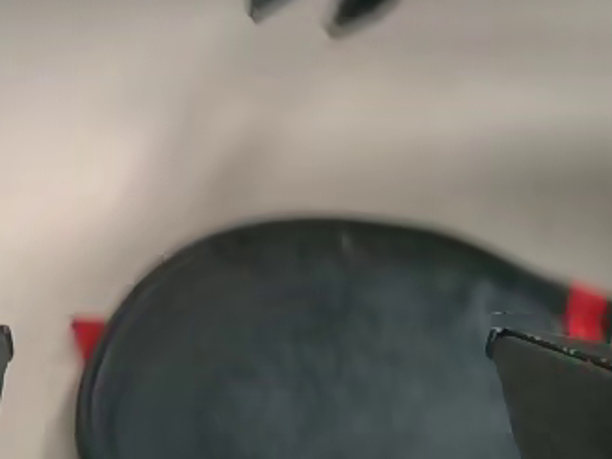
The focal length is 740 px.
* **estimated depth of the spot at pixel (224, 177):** 0.43 meters
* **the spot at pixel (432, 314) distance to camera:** 0.32 meters
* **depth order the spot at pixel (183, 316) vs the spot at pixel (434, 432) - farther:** the spot at pixel (183, 316)
